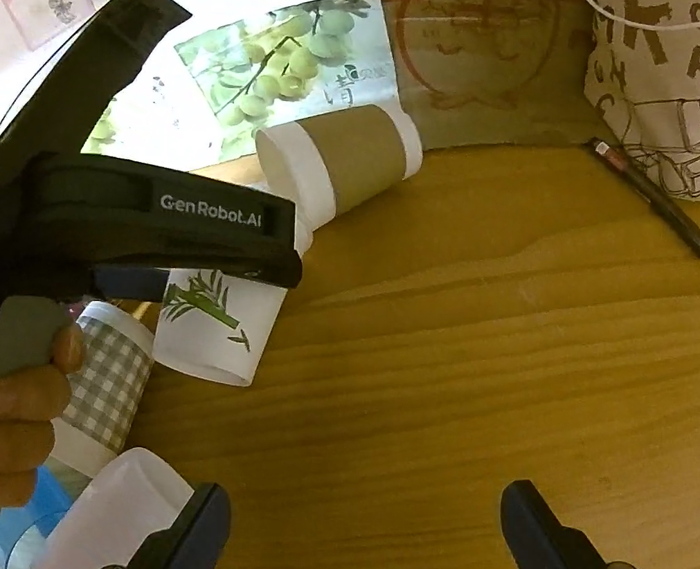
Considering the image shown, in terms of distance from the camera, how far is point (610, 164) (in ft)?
0.822

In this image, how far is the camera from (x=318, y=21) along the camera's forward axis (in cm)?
27.5

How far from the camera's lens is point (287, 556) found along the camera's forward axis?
0.532 ft

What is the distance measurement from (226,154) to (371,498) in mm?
294

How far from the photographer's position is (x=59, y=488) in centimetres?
16.5

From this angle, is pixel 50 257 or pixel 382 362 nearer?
pixel 50 257

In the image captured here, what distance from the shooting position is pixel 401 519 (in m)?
0.162

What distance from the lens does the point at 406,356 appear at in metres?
0.206

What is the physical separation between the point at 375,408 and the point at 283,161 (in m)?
0.134

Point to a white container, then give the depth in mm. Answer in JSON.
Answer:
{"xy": [112, 522], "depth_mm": 136}

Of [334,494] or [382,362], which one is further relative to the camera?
[382,362]

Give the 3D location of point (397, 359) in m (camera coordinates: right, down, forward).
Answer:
(0.023, 0.037, 0.207)

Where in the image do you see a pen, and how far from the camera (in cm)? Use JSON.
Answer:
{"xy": [652, 196], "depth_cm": 22.6}

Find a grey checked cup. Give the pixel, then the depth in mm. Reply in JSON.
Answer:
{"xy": [105, 383], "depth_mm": 186}

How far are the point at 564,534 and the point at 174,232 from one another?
122 mm

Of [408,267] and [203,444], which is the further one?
[408,267]

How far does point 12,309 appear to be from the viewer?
0.093 m

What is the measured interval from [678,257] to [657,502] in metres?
0.149

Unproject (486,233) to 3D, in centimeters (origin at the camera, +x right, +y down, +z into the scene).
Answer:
(7.8, -3.2, 24.0)

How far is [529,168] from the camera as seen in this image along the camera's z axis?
0.871ft
